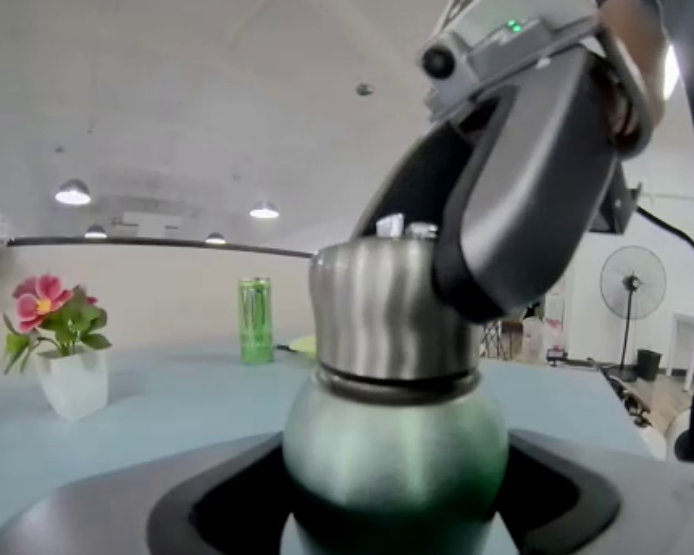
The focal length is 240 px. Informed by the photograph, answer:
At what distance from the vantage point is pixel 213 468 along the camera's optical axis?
60 mm

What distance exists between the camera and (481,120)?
0.10m

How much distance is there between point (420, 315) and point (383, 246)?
0.02 meters

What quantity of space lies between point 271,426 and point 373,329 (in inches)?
7.90

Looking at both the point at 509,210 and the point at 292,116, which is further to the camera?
the point at 292,116

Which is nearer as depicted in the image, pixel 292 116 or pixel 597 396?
pixel 597 396

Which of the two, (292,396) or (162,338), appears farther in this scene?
(162,338)

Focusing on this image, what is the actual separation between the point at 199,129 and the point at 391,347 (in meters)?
4.88

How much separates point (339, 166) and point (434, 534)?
4.98 meters

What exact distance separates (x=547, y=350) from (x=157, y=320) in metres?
3.49

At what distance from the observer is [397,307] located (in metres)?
0.06

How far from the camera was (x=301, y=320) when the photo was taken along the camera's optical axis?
85.8 cm

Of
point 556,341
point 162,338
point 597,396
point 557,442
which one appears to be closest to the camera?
point 557,442

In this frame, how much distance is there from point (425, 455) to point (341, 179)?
4.86m

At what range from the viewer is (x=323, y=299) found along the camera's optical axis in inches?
2.88

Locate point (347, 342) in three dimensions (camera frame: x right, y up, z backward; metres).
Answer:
(0.000, -0.018, -0.067)

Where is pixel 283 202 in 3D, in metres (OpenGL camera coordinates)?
(-1.460, 1.724, -5.560)

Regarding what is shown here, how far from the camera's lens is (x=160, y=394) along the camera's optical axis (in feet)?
0.84

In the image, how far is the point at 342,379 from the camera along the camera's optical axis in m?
0.07

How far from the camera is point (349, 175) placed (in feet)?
14.50

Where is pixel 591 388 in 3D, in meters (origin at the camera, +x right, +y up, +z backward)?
(0.331, -0.140, -0.209)

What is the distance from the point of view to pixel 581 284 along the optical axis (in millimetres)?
2015

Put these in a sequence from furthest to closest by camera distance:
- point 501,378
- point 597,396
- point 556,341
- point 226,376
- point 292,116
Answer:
point 292,116
point 556,341
point 226,376
point 501,378
point 597,396
